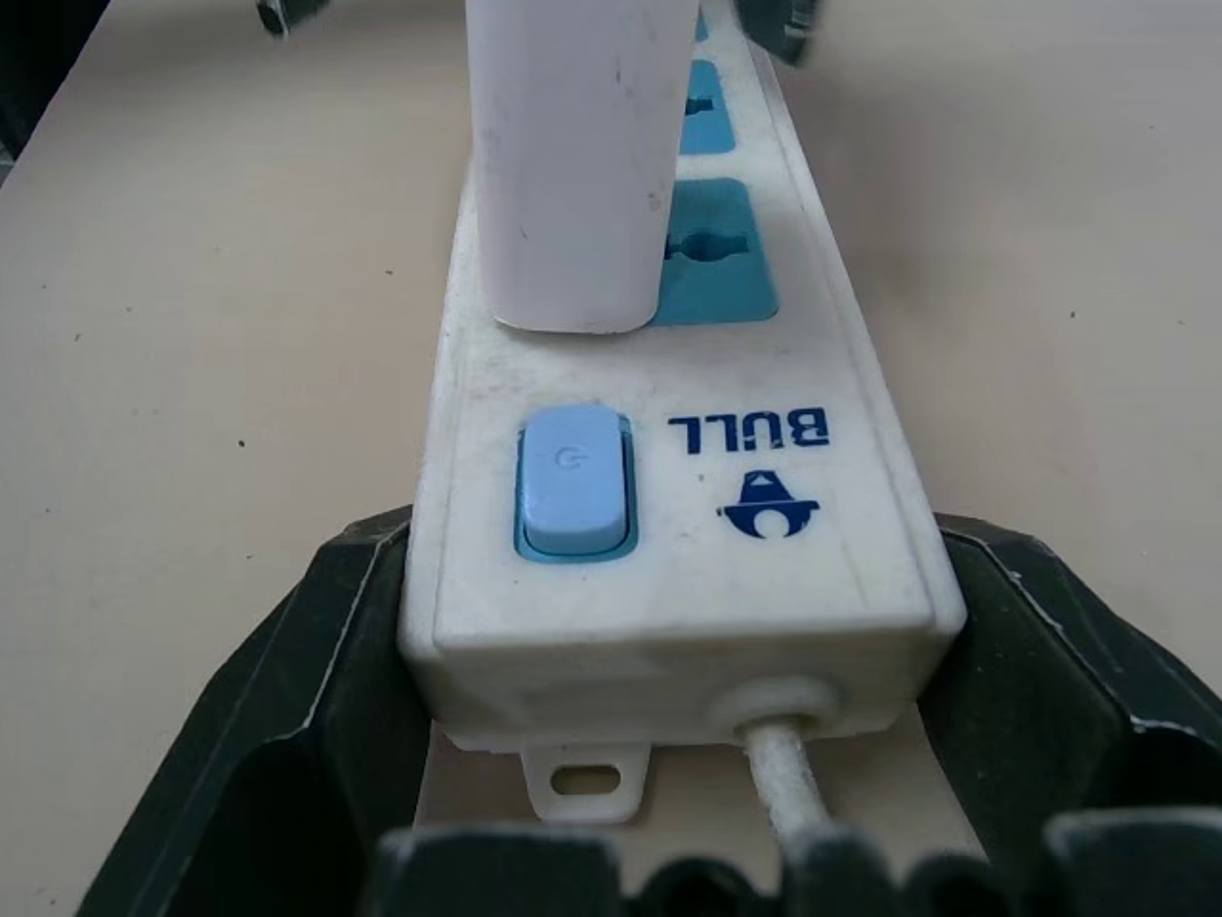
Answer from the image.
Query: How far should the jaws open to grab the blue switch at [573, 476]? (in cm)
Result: 1.1 cm
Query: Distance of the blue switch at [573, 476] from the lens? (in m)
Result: 0.079 m
